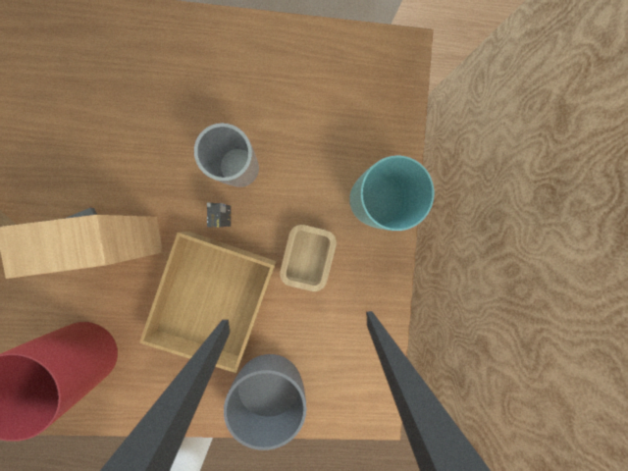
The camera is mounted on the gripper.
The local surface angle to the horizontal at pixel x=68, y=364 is 89°.
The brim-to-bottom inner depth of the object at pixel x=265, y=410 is 2in.
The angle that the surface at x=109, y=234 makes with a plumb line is 0°.
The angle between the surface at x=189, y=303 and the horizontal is 0°.
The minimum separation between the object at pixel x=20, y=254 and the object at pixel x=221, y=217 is 3in.
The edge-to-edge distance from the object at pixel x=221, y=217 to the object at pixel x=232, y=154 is 1in.
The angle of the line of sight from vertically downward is 5°.
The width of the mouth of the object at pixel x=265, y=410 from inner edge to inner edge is 4in.
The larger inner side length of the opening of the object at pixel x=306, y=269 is 3in.
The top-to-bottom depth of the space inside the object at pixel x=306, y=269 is 1in.
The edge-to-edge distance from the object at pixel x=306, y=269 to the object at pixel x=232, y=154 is 3in.
